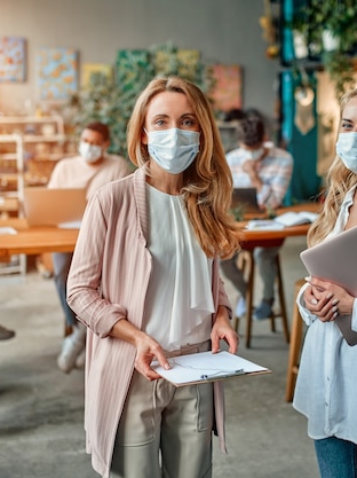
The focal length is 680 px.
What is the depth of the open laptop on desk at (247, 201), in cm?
472.3
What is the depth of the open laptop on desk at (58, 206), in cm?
429.3
